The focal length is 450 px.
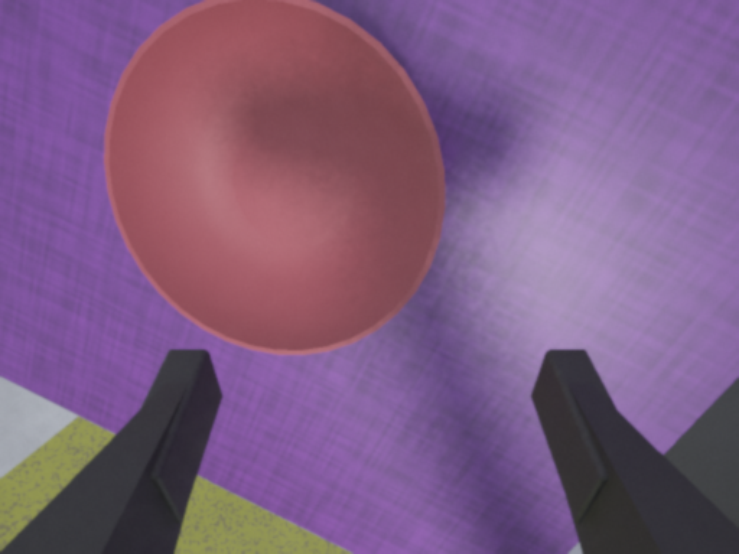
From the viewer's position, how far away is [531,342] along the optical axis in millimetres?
275

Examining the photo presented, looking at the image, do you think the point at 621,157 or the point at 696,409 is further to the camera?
the point at 696,409

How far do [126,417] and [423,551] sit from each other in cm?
26.1

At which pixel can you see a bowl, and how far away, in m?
(274, 173), 0.264 m

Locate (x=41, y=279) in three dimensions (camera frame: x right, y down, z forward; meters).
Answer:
(-0.242, 0.002, 0.329)

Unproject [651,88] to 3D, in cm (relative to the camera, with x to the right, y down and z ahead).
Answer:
(13.8, -9.2, 21.9)

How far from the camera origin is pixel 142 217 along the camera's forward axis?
25.6cm

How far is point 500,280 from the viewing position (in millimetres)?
265

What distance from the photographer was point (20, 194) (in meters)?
0.307

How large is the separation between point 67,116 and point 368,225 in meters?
0.204

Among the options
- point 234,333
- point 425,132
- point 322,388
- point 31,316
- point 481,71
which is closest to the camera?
point 425,132

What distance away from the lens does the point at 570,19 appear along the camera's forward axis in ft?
0.705

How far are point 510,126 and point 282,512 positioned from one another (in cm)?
33.6

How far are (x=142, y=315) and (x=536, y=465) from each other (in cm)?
29.7

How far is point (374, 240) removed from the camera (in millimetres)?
260

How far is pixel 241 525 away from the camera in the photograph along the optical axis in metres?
0.607

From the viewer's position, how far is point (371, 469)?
0.332 metres

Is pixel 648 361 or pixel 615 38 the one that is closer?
pixel 615 38
